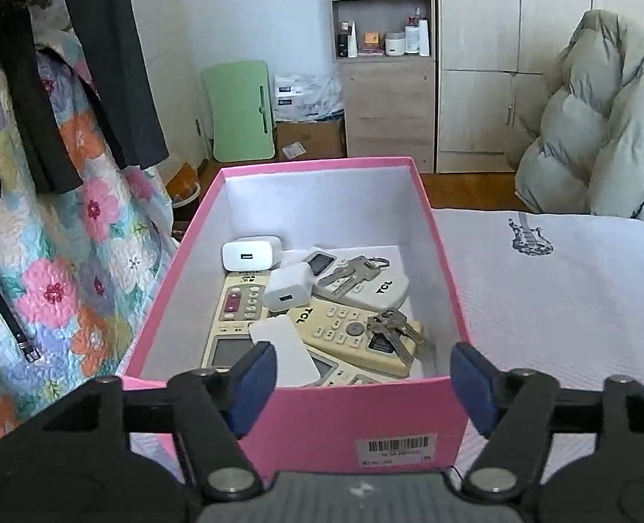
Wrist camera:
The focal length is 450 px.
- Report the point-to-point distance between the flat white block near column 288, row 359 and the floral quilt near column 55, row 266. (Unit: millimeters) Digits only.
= 701
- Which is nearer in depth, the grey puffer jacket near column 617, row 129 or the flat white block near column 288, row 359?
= flat white block
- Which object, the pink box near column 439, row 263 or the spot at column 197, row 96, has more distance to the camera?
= spot at column 197, row 96
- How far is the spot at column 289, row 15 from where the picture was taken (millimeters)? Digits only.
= 2140
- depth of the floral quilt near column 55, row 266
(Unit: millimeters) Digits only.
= 814
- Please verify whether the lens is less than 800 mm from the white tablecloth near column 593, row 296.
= yes
